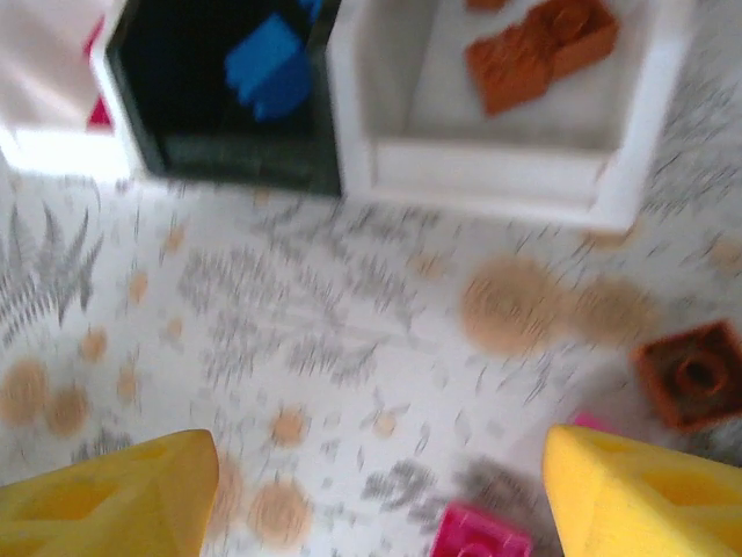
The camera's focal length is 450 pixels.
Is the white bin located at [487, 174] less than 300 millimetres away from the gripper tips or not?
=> Yes
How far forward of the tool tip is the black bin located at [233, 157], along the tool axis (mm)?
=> 159 millimetres
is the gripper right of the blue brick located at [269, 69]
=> Yes
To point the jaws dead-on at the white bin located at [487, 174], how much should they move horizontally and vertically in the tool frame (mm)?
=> 45 millimetres right / 32 millimetres up
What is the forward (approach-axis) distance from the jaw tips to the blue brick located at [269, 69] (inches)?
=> 7.7 inches
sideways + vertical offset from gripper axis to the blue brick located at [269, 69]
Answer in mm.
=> 56 millimetres left / 71 millimetres up
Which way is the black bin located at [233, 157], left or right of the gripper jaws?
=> Left
